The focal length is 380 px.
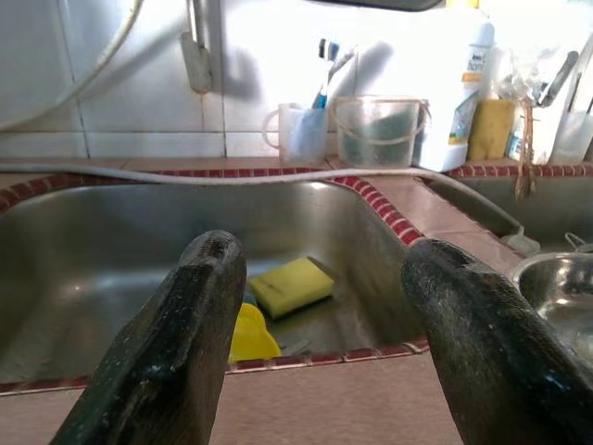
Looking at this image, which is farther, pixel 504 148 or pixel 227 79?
pixel 504 148

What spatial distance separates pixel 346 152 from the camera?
48.6 centimetres

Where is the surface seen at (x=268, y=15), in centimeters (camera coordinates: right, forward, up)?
(-4.3, 49.0, 27.1)

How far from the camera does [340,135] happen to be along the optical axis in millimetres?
485

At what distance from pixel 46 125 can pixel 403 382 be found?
53.9cm

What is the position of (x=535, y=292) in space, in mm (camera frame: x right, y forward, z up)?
(157, 249, -48)

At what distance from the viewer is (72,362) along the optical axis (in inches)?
15.41

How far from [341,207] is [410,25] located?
11.12 inches

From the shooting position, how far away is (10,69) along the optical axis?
46.3cm

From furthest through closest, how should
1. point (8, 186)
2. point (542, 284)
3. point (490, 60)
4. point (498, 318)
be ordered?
1. point (490, 60)
2. point (8, 186)
3. point (542, 284)
4. point (498, 318)

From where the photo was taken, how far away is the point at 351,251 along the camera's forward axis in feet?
1.551

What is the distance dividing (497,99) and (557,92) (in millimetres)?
75

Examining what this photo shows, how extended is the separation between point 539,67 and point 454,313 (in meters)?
0.570

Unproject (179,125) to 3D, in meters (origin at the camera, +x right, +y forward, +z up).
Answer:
(-0.172, 0.527, 0.134)

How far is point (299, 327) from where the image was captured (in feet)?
1.505

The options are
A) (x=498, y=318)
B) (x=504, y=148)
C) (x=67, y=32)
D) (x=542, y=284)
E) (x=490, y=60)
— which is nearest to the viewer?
(x=498, y=318)

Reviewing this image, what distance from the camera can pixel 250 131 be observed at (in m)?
0.548

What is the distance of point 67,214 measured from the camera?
44.1 centimetres

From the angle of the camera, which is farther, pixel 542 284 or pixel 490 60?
pixel 490 60

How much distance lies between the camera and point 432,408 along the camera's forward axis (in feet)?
0.567

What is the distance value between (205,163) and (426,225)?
0.311m
